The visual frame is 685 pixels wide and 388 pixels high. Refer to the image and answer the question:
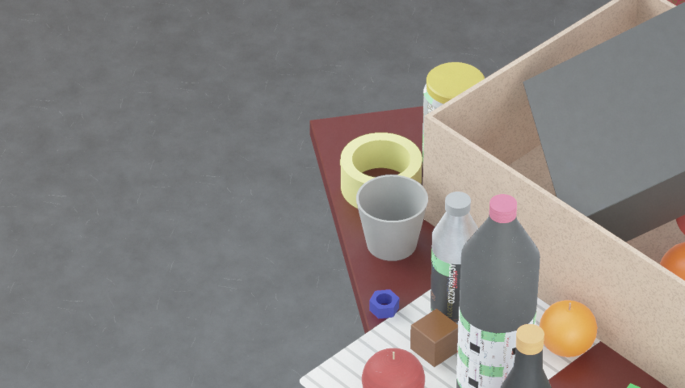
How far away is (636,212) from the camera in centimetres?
269.8

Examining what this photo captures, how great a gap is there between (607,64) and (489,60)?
1.58m

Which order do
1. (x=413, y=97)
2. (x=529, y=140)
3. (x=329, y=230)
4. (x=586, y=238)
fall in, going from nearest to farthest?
(x=586, y=238) < (x=529, y=140) < (x=329, y=230) < (x=413, y=97)

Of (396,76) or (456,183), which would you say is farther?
(396,76)

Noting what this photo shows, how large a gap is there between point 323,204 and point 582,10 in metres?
0.78

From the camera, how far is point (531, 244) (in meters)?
2.48

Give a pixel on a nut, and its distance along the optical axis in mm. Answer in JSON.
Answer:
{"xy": [382, 299], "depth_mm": 2775}

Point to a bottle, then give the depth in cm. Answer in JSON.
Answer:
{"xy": [495, 295], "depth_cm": 248.2}

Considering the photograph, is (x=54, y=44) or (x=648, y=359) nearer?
(x=648, y=359)

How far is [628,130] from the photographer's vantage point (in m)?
2.73

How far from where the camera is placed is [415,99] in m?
4.29

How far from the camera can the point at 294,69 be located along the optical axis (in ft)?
14.31

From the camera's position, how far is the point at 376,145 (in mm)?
2947

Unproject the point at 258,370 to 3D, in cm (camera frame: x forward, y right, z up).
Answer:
(375.1, -14.1, -29.5)

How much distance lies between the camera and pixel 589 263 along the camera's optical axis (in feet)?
8.76

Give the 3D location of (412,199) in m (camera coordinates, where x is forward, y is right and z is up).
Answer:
(2.847, 0.089, -0.007)

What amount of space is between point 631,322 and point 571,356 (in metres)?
0.09

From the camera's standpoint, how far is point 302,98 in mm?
4293

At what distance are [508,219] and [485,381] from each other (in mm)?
228
